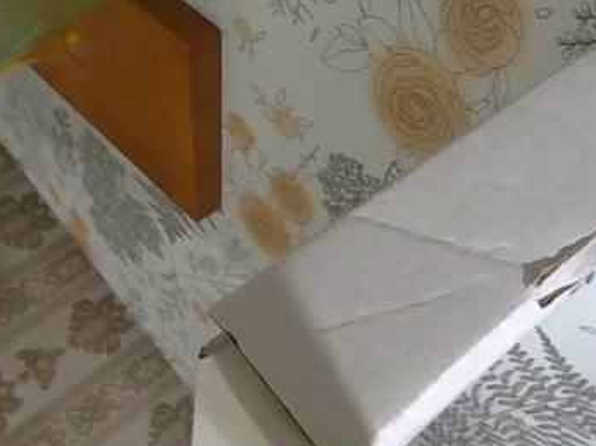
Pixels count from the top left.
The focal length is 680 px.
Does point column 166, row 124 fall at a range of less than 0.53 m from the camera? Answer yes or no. Yes.
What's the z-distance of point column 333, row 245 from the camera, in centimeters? 10.8 cm.
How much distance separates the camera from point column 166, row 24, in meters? 0.284 m.
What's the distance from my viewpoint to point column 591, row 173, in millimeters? 121 mm.
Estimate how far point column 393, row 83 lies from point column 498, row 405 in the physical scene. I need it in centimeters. 14.7 cm.
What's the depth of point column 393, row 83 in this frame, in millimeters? 227 mm.
